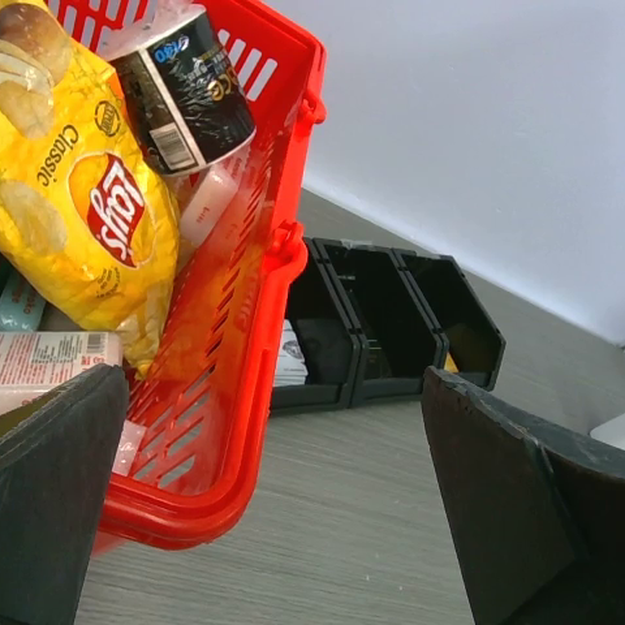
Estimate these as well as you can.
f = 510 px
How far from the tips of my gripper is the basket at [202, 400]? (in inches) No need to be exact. 3 inches.
